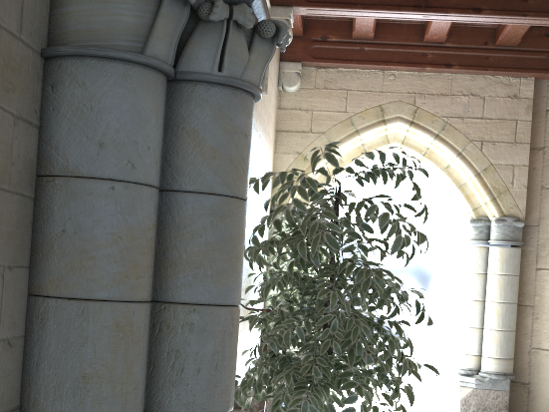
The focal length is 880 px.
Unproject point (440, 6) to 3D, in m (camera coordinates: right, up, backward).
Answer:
(1.10, 1.31, -5.94)

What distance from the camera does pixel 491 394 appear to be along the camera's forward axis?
7239mm

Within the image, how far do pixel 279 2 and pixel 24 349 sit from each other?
4639 mm

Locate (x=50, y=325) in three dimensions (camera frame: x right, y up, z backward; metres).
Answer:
(-0.43, -0.23, -1.67)

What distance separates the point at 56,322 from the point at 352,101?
609cm

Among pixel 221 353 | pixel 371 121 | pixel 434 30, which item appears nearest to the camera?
pixel 221 353

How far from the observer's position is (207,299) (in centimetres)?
184

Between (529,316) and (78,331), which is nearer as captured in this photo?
(78,331)

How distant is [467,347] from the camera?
24.5 feet

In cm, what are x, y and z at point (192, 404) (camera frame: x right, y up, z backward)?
(-17, -41, -181)

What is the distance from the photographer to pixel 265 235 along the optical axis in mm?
7179

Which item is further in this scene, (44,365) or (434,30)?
(434,30)

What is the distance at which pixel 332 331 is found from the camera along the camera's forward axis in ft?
9.54

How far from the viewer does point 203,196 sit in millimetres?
1843

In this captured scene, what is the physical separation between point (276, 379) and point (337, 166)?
2.55 ft

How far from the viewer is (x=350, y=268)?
2.96 m

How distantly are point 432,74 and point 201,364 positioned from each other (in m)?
6.07

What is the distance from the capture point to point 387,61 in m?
7.44

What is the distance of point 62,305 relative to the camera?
167 cm

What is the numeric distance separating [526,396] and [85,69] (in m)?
6.49

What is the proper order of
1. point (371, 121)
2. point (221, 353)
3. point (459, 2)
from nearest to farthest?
point (221, 353)
point (459, 2)
point (371, 121)

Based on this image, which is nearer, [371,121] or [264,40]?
[264,40]

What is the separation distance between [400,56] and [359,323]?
4873mm
